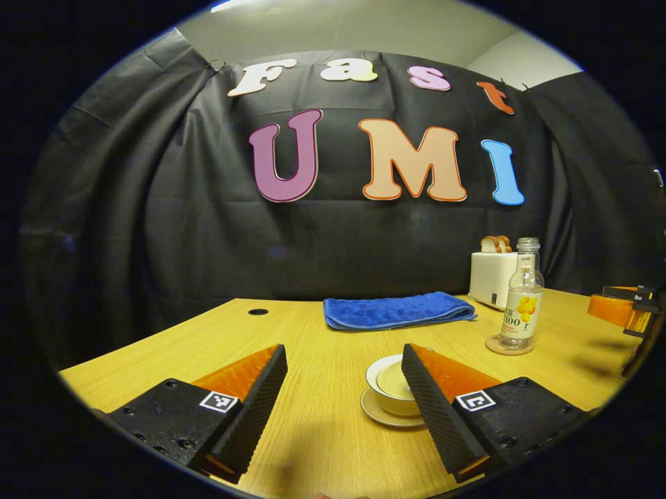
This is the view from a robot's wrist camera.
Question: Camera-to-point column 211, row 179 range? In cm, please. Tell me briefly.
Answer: 63.0 cm, roughly.

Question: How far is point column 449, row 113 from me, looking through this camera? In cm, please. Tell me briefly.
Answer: Roughly 59.9 cm from the viewpoint.

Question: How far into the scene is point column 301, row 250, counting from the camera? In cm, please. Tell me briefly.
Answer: Roughly 66.7 cm from the viewpoint.

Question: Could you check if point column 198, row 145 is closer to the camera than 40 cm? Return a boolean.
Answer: False

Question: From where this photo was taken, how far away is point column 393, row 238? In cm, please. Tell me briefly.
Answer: Roughly 63.9 cm.

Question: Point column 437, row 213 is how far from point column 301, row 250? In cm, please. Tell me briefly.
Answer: approx 43.8 cm

